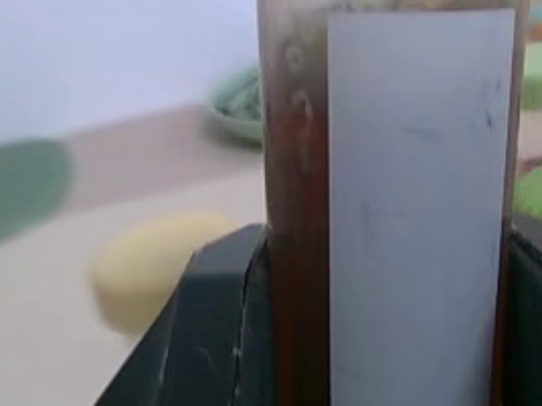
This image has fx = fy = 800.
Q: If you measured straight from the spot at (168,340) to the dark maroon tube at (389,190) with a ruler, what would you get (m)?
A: 0.024
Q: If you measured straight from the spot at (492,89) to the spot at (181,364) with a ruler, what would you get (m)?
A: 0.037
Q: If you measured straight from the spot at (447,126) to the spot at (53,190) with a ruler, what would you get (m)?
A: 0.518
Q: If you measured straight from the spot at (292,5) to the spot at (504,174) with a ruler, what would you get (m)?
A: 0.026
